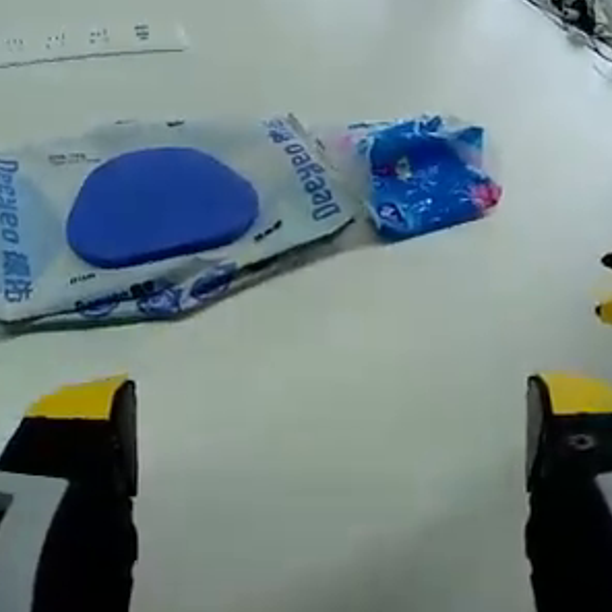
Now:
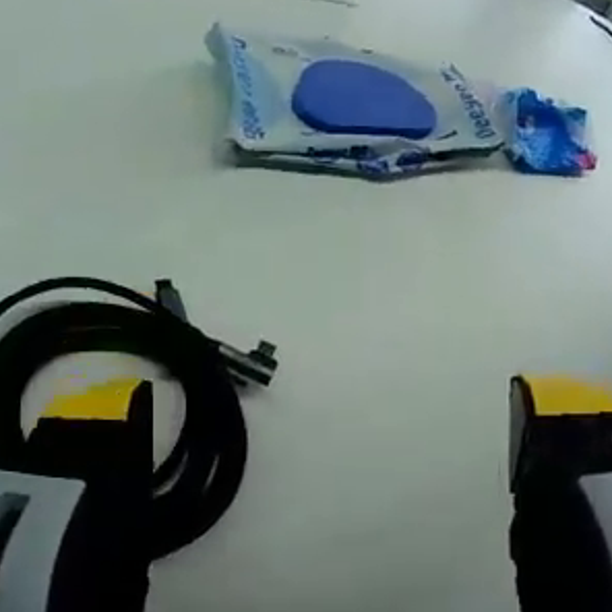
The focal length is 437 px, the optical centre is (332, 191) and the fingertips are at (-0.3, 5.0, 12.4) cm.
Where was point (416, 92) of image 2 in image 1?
[232, 172]
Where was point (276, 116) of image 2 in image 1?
[48, 260]
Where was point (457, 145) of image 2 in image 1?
[278, 247]
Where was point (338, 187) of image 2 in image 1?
[125, 338]
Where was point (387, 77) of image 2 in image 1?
[195, 160]
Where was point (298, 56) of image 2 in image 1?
[85, 159]
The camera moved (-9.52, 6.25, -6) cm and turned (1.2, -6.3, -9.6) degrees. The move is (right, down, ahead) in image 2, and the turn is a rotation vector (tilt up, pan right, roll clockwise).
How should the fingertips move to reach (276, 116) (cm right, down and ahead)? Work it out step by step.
In image 1: (48, 260)
Lens distortion: too large to triangulate
Depth: about 26.3 cm
Right of the camera = (x - centre x) * depth / focal length = (276 - 332) * 26.3 / 437 = -3.4 cm
Down from the camera = (y - centre y) * depth / focal length = (116 - 191) * 26.3 / 437 = -4.5 cm
Offset = (right, down, depth) - fingertips = (-3.4, -4.5, 26.3) - (-0.3, 5.0, 12.4) = (-3.1, -9.5, 13.9) cm
Between the fingers? no
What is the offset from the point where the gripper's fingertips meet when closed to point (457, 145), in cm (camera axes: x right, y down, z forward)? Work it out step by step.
In image 1: (278, 247)
Lens distortion: small
With the camera's turn undone = (278, 247) rotated by (-1.2, 6.3, 9.6) degrees = (317, 250)
Shift in x = 317 - 457 = -140 px
Pixels from centre = 317 - 332 = -15 px
Depth = (focal length * move right - pixels from centre * move ahead) / shift = (437 * (-9.52) - (-15) * (-6)) / (-140) = (-4160.24 - 90) / (-140) = -4250.24 / (-140) = 30.4 cm
Right of the camera: about 9.0 cm
Down from the camera: about -3.3 cm
Offset = (right, down, depth) - fingertips = (9.0, -3.3, 30.4) - (-0.3, 5.0, 12.4) = (9.3, -8.3, 18.0) cm
Between the fingers? no
